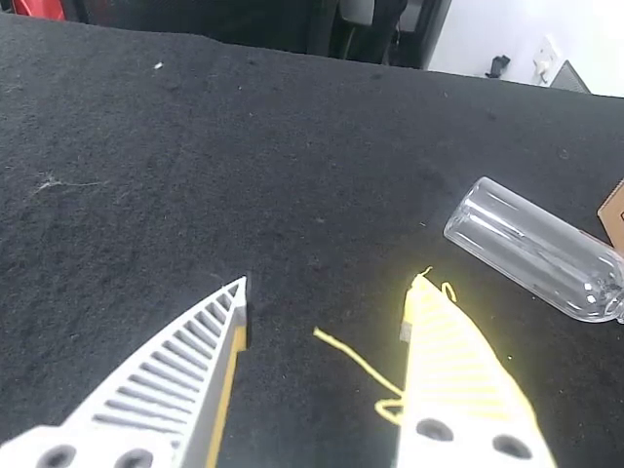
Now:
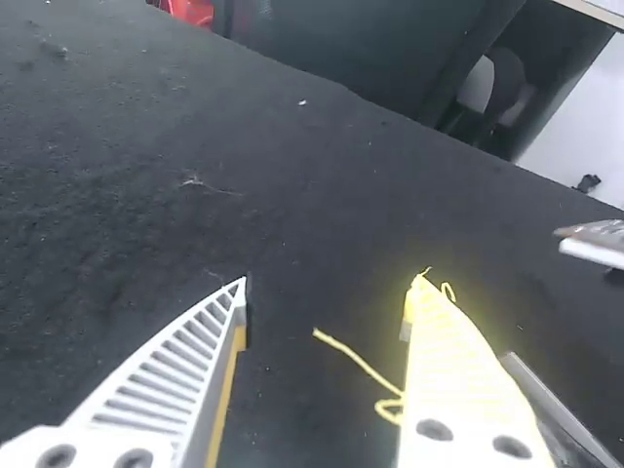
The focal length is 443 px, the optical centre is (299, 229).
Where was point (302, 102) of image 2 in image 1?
[158, 65]
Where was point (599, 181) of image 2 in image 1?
[508, 61]
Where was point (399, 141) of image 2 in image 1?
[270, 77]
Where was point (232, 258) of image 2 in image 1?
[110, 250]
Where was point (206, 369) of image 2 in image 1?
on the gripper
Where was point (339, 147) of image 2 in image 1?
[208, 101]
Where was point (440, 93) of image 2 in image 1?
[319, 16]
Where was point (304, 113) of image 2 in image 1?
[161, 76]
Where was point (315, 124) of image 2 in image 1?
[176, 84]
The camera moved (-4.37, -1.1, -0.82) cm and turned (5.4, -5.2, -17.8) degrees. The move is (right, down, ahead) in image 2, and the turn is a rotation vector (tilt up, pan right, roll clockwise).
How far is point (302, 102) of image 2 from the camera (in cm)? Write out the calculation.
Match in image 1: (158, 65)
Lens distortion: small
Without the rotation = (158, 65) rotated by (-5.4, 5.2, 17.8) degrees = (252, 86)
Parallax in x = 252 - 302 = -50 px
Pixels from centre = 252 - 299 = -47 px
Depth = (focal length · move right - pixels from centre · move ahead) / parallax = (443 · (-4.37) - (-47) · (-0.82)) / (-50) = (-1935.91 - 38.54) / (-50) = -1974.45 / (-50) = 39.5 cm
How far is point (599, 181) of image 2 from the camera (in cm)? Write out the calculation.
Match in image 1: (508, 61)
Lens distortion: small
Without the rotation = (508, 61) rotated by (-5.4, 5.2, 17.8) degrees = (590, 178)
Parallax in x = 590 - 599 = -9 px, too small to triangulate
Depth by eye ≈ 180.1 cm
